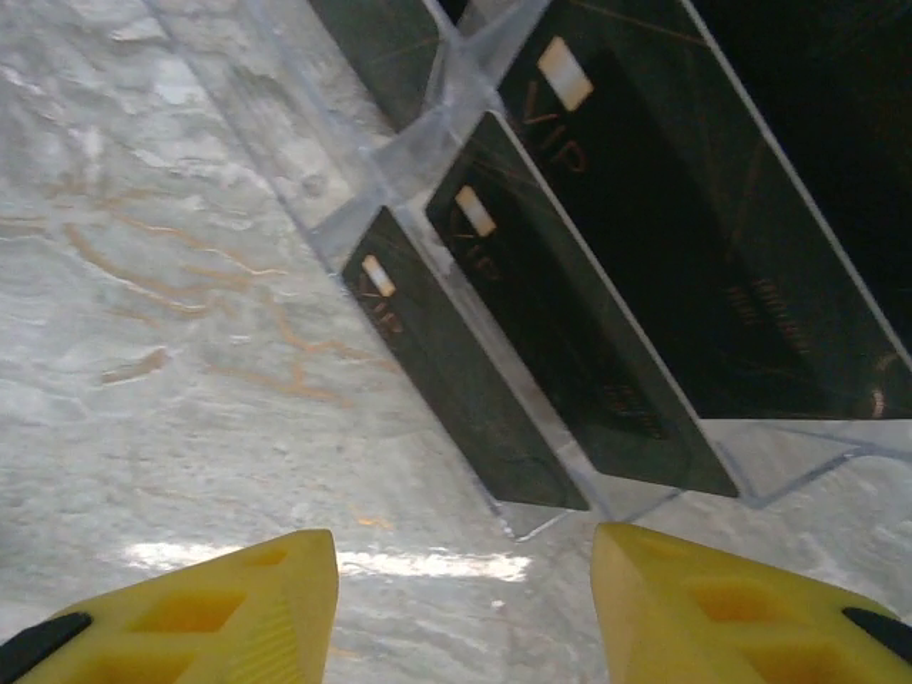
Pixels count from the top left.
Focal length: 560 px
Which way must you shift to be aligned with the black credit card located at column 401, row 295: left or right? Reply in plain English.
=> To reach the black credit card located at column 401, row 295, the hand has to go left.
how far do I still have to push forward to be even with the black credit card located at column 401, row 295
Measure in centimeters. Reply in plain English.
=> The forward offset of the black credit card located at column 401, row 295 from the gripper's fingertips along the gripper's pointing direction is 6.8 cm.
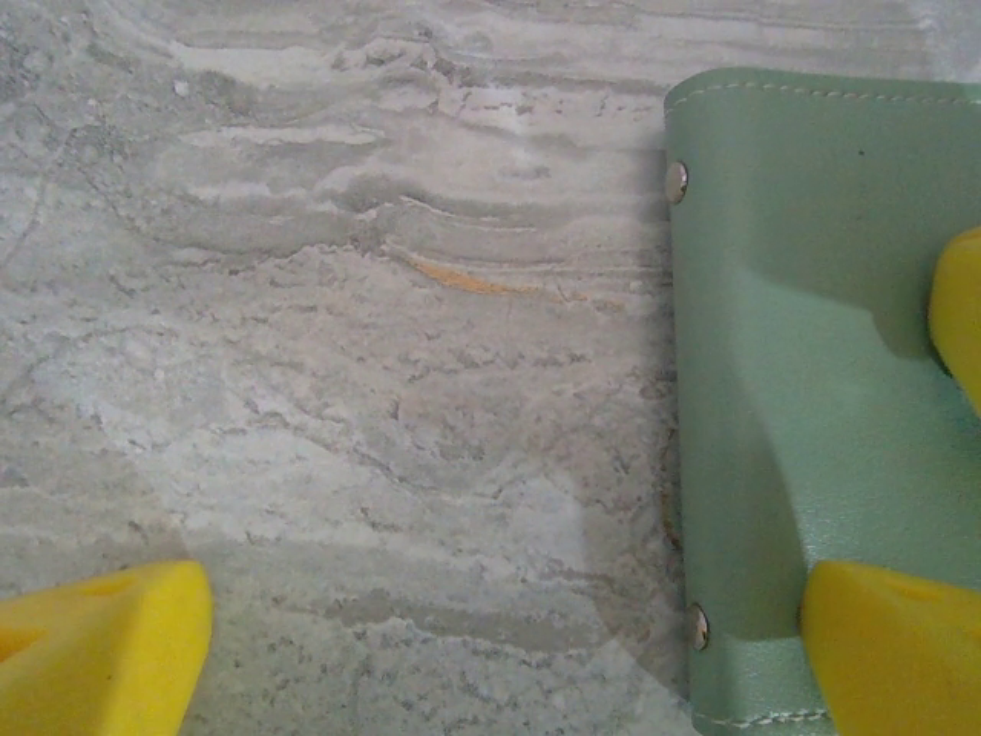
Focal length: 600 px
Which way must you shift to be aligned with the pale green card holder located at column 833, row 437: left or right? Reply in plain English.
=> To reach the pale green card holder, the hand has to go right.
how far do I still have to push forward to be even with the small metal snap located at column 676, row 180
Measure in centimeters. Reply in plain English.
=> The forward offset of the small metal snap located at column 676, row 180 from the gripper's fingertips along the gripper's pointing direction is 3.2 cm.
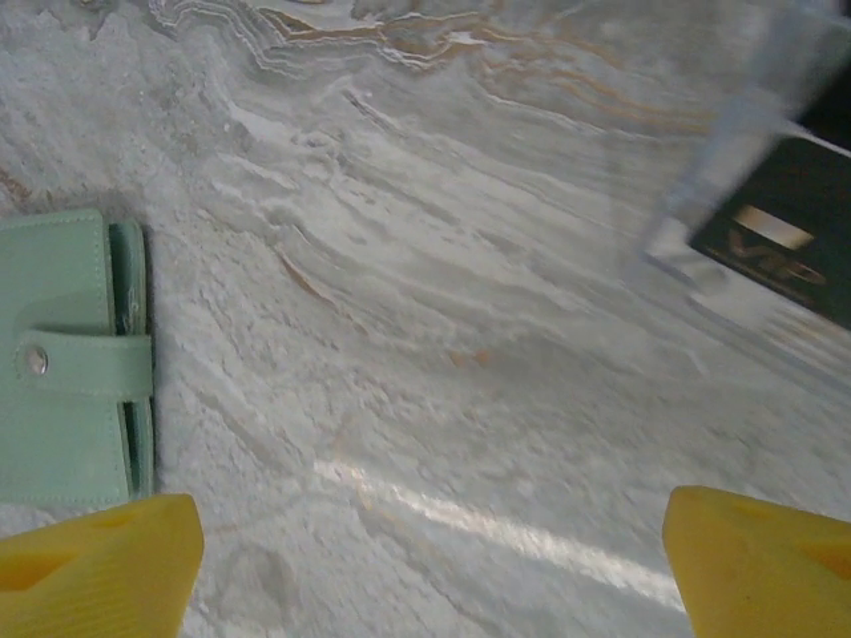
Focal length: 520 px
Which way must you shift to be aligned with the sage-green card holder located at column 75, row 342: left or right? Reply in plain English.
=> To reach the sage-green card holder, the hand has to go left.
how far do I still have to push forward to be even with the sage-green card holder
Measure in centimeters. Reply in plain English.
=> The forward offset of the sage-green card holder from the gripper's fingertips along the gripper's pointing direction is 8.3 cm.
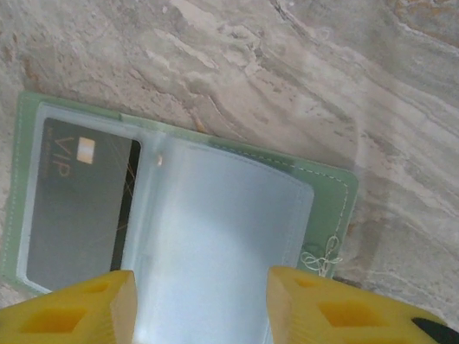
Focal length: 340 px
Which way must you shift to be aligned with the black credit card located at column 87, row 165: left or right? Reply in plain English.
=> To reach the black credit card, the hand has to go left.
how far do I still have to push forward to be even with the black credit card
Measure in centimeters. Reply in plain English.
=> The forward offset of the black credit card from the gripper's fingertips along the gripper's pointing direction is 6.8 cm.
